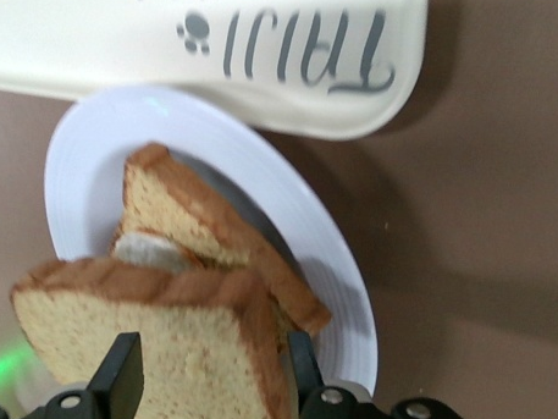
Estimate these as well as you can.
Up or down from the gripper's aim in the wrist cam: how far to the slice at (215, 386)?
A: 33 millimeters up
B: 33 millimeters down

B

Up or down from the gripper's aim in the wrist cam: how far to the plate at (108, 125)?
A: 79 millimeters up
B: 79 millimeters down

A

The plate at (108, 125): left or right of the hand?
A: left
B: right

A

How far ahead of your fingertips is the slice at (215, 386), counting only the way the gripper faces?
A: 36 millimeters
B: 65 millimeters

A

